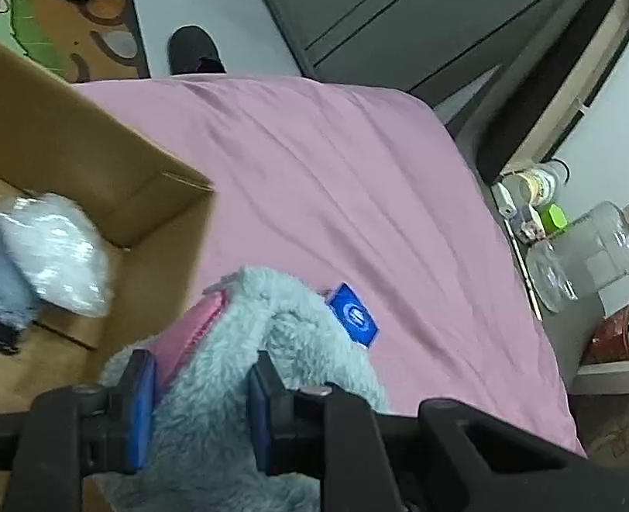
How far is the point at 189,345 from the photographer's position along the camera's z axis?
13.3 cm

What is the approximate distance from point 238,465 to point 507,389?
1.747 ft

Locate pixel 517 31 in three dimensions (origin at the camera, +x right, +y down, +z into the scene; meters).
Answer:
(0.451, -0.463, 1.118)

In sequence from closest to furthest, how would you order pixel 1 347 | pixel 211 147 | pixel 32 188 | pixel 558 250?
pixel 1 347, pixel 32 188, pixel 211 147, pixel 558 250

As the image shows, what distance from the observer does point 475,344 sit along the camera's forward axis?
57.6cm

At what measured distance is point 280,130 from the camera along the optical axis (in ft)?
1.567

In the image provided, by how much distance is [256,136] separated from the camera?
0.449 meters

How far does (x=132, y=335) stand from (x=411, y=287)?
314 mm

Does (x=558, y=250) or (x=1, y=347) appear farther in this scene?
(x=558, y=250)

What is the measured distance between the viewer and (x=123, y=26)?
1.039m

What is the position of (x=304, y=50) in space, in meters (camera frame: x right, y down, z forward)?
(-0.013, -0.533, 1.448)

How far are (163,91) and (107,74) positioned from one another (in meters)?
0.643

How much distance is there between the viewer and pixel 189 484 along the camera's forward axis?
127 mm

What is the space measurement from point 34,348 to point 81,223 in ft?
0.234

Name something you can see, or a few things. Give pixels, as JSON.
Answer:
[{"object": "clear plastic bag", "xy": [54, 246]}]

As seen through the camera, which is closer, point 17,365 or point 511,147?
point 17,365

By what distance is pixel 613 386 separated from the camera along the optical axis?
0.807 meters

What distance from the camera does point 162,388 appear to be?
12.7 centimetres
